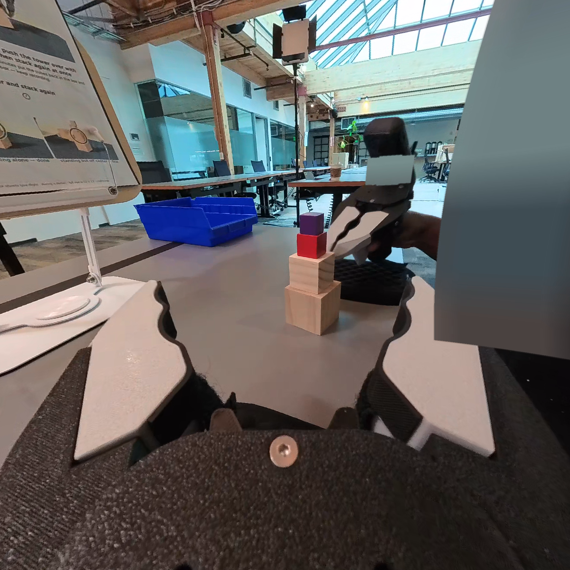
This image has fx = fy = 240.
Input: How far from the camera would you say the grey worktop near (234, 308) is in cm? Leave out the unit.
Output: 34.5
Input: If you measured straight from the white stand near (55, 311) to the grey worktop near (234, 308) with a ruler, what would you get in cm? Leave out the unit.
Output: 25.0
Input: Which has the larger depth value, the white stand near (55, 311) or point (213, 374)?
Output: white stand near (55, 311)
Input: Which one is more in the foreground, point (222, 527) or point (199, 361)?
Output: point (222, 527)
